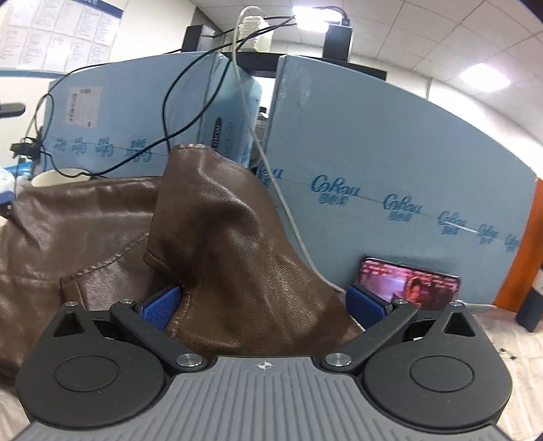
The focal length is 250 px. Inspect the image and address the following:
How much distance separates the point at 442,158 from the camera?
10.15 inches

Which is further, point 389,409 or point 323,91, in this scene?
point 323,91

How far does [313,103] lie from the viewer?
0.824 ft

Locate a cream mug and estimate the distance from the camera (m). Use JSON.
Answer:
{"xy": [57, 176], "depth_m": 0.323}

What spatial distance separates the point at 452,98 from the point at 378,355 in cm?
458.1

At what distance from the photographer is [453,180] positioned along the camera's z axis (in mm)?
265

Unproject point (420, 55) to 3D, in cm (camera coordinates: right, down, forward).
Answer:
(212.8, -230.5, 236.5)

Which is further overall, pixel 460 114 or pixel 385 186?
pixel 460 114

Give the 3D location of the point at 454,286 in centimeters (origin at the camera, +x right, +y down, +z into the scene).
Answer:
(27.1, 8.7, 27.7)

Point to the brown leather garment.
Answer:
(217, 237)

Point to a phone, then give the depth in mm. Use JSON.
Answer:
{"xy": [407, 283], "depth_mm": 284}

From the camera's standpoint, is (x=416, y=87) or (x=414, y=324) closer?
(x=414, y=324)

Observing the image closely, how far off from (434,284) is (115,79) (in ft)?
1.79

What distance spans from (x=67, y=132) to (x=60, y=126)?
0.03m

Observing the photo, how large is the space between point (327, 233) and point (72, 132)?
445 millimetres

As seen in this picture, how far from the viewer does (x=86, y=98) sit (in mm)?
305

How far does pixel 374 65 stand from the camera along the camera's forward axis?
3.10 meters

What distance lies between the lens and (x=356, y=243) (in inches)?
11.71

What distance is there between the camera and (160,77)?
28.1 cm

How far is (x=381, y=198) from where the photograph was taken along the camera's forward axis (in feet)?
0.92
